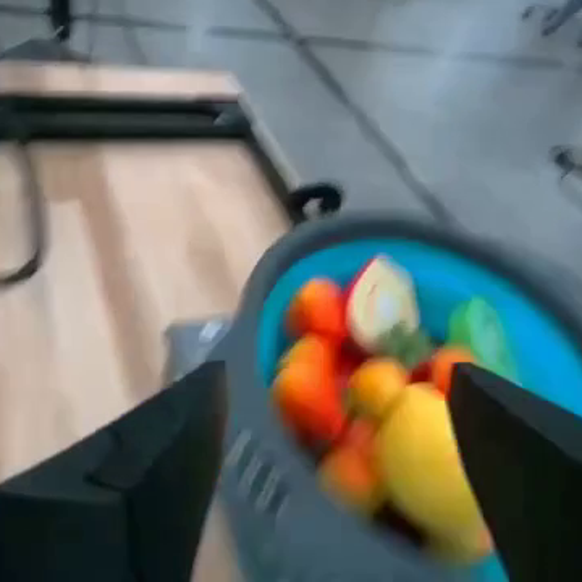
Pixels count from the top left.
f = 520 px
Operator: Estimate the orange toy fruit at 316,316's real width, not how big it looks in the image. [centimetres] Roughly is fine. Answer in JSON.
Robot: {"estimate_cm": 3}
